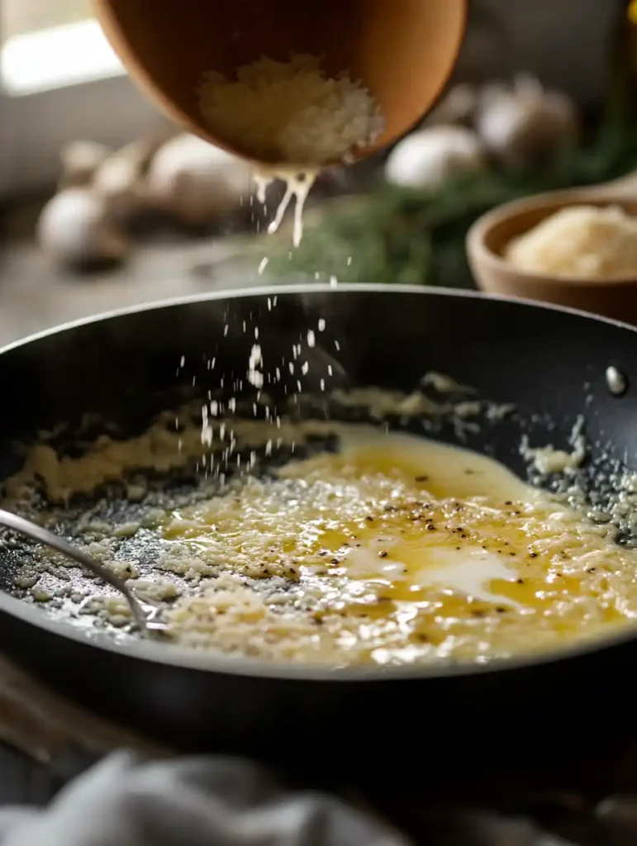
The garlic bulb at (198,180) lies at roughly 30.7 inches from the camera.
A grasp on the garlic bulb at (198,180) requires a jaw opening of about 2.0 inches.
